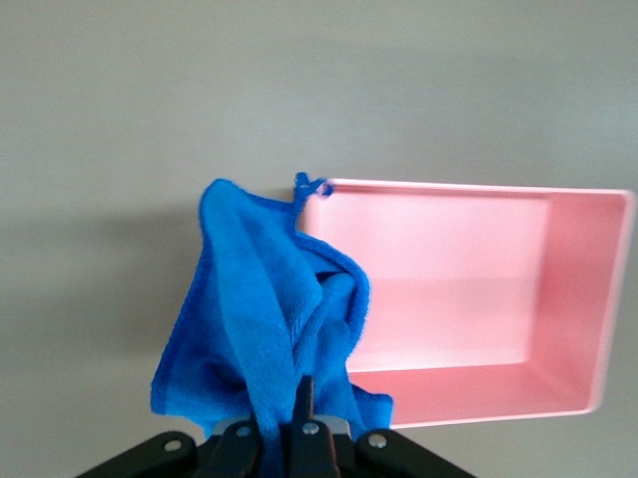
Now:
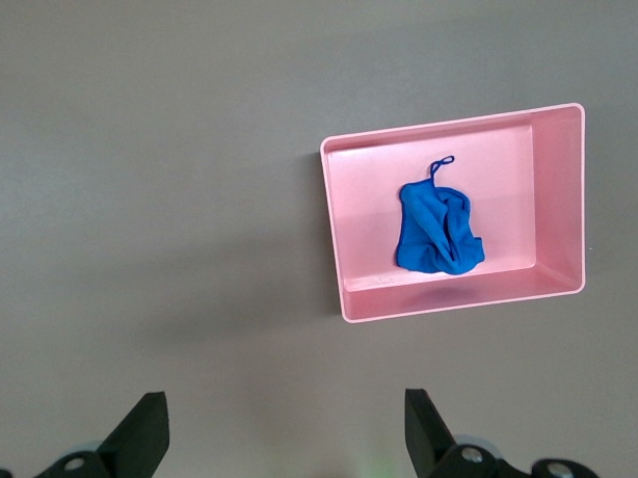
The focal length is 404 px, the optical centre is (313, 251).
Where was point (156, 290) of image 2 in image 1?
[22, 349]
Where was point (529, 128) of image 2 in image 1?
[545, 203]
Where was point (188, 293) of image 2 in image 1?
[74, 358]
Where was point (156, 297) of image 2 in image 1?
[20, 360]
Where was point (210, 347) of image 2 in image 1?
[97, 436]
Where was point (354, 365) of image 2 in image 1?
hidden
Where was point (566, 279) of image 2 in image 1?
[569, 391]
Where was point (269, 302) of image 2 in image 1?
hidden
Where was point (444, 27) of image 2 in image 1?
[474, 63]
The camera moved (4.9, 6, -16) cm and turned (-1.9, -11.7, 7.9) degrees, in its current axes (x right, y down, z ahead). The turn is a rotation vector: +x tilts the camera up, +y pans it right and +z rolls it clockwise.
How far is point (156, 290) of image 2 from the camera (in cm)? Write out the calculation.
Same point in image 1: (22, 349)
Lens distortion: small
With the camera's turn undone = (22, 349) rotated by (1.9, 11.7, -7.9) degrees = (147, 354)
Disparity in y = 354 - 290 = 64 px
Pixels from centre = 354 - 251 = 103 px
Depth = (focal length × move down - pixels from centre × move ahead) / disparity = (404 × 6 - 103 × (-16)) / 64 = (2424 - (-1648)) / 64 = 4072 / 64 = 63.6 cm
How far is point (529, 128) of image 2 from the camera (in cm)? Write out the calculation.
Same point in image 1: (545, 203)
Lens distortion: small
With the camera's turn undone = (545, 203) rotated by (1.9, 11.7, -7.9) degrees = (661, 138)
Disparity in x = 661 - 529 = 132 px
Pixels from centre = 661 - 313 = 348 px
Depth = (focal length × move right - pixels from centre × move ahead) / disparity = (404 × 4.9 - 348 × (-16)) / 132 = (1979.6 - (-5568)) / 132 = 7547.6 / 132 = 57.2 cm
